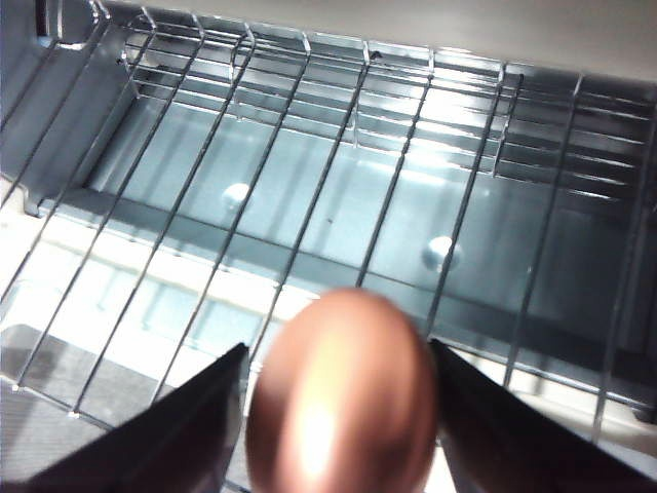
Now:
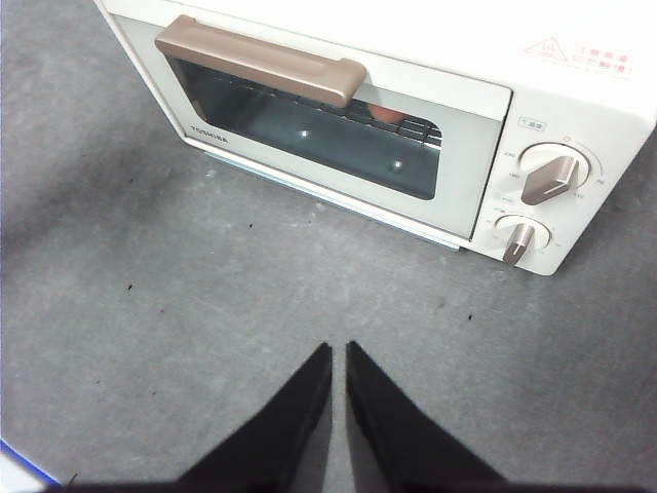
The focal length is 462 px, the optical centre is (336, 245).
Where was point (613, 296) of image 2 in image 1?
out of view
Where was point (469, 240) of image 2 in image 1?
out of view
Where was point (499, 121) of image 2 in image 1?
out of view
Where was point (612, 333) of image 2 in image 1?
out of view
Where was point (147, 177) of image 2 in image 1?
out of view
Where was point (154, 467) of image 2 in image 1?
out of view
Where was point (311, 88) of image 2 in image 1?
out of view
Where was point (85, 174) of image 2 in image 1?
out of view
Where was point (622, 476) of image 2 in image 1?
out of view
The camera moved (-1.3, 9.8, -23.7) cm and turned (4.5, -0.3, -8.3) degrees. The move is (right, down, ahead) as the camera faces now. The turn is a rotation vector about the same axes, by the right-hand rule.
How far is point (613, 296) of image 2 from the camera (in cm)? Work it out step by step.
Same point in image 1: out of view, so can't triangulate
Estimated depth ≈ 37.0 cm
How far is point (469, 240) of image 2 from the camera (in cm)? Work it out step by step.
Same point in image 1: out of view, so can't triangulate
Estimated depth ≈ 36.8 cm
